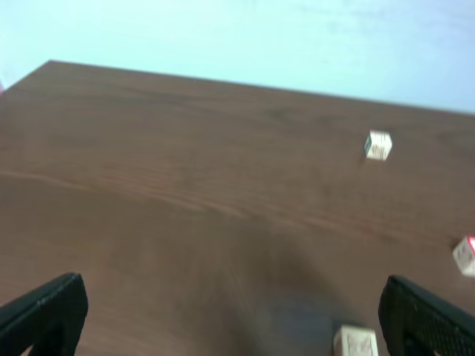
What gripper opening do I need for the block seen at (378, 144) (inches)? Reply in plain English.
To fit around the block seen at (378, 144), the fingers should spread 1.5 inches.
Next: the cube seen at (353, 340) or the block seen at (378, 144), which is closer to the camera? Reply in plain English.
From the camera's viewpoint, the closer of the cube seen at (353, 340) and the block seen at (378, 144) is the cube.
